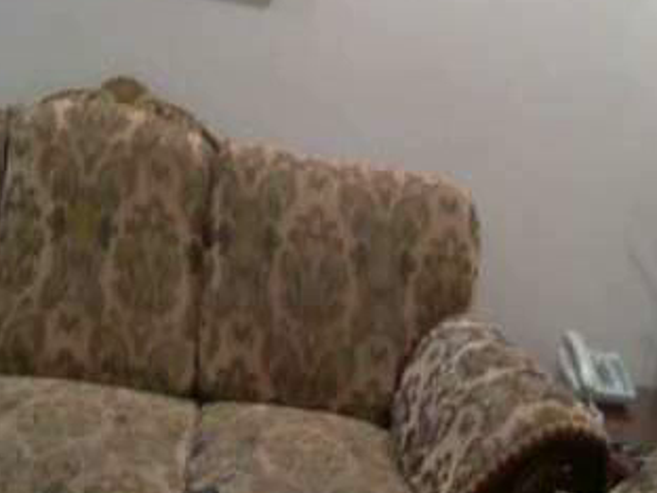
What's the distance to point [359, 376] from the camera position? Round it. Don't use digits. One hundred eighty-five centimetres
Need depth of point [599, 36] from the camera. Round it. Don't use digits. Two hundred twenty-three centimetres
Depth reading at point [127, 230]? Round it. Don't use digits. One hundred eighty-one centimetres
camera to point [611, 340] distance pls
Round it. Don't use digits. Two hundred thirty-four centimetres
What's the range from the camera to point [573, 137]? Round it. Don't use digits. Two hundred twenty-five centimetres
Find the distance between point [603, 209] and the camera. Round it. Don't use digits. Two hundred twenty-nine centimetres
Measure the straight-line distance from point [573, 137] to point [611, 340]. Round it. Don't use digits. Fifty-four centimetres
